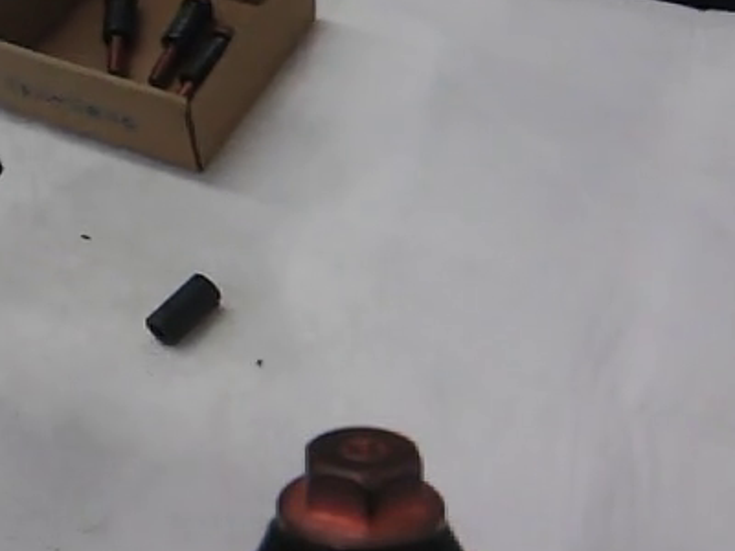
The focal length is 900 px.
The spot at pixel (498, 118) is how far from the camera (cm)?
around 50.6 cm
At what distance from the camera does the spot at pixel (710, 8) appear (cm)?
around 59.2 cm
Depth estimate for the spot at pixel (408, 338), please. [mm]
around 423 mm
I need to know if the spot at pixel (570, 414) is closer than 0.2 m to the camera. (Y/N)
N
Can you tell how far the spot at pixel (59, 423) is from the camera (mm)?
around 396 mm
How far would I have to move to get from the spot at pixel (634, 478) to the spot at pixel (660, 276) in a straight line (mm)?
around 109 mm
